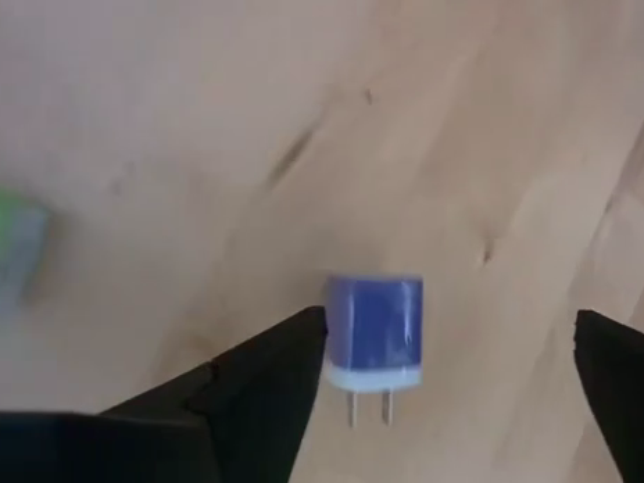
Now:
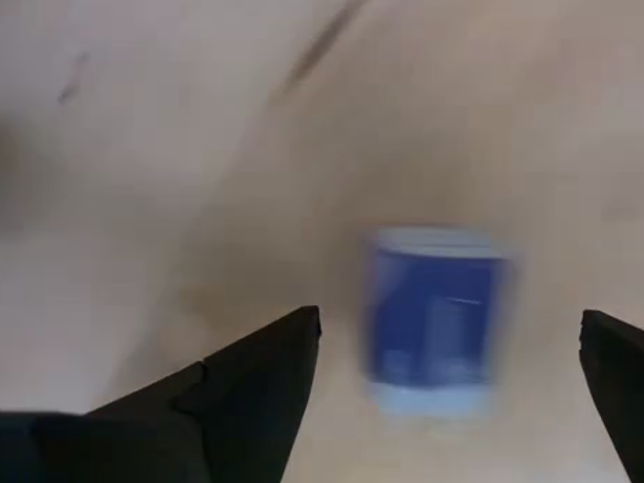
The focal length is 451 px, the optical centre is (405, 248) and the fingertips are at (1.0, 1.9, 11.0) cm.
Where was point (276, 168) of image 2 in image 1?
[261, 237]
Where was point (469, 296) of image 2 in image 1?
[399, 305]
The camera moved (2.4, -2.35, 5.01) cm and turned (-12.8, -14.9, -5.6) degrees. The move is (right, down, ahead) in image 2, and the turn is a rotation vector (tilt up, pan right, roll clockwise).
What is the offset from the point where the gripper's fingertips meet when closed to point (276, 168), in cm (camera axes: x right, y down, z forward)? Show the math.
Same point in image 1: (261, 237)
Lens distortion: small
Corrected for the turn = (261, 237) rotated by (12.8, 14.9, 5.6) degrees = (387, 128)
Disparity in x = 387 - 276 = 111 px
Pixels from centre = 387 - 405 = -18 px
Depth = (focal length * move right - pixels from centre * move ahead) / disparity = (451 * 2.4 - (-18) * 5.01) / 111 = (1082.4 - (-90.18)) / 111 = 1172.58 / 111 = 10.6 cm
Right of the camera = (x - centre x) * depth / focal length = (276 - 405) * 10.6 / 451 = -3.0 cm
Down from the camera = (y - centre y) * depth / focal length = (168 - 248) * 10.6 / 451 = -1.9 cm
Offset = (right, down, depth) - fingertips = (-3.0, -1.9, 10.6) - (1.0, 1.9, 11.0) = (-4.0, -3.8, -0.4) cm
Between the fingers? no
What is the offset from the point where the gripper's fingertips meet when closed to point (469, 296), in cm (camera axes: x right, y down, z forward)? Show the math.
Same point in image 1: (399, 305)
Lens distortion: small
Corrected for the turn = (399, 305) rotated by (12.8, 14.9, 5.6) degrees = (518, 209)
Disparity in y = 209 - 296 = -87 px
Pixels from centre = 209 - 248 = -39 px
Depth = (focal length * move down - pixels from centre * move ahead) / disparity = (451 * (-2.35) - (-39) * 5.01) / (-87) = (-1059.85 - (-195.39)) / (-87) = -864.46 / (-87) = 9.9 cm
Right of the camera = (x - centre x) * depth / focal length = (469 - 405) * 9.9 / 451 = 1.4 cm
Down from the camera = (y - centre y) * depth / focal length = (296 - 248) * 9.9 / 451 = 1.1 cm
Offset = (right, down, depth) - fingertips = (1.4, 1.1, 9.9) - (1.0, 1.9, 11.0) = (0.4, -0.8, -1.1) cm
Between the fingers? maybe
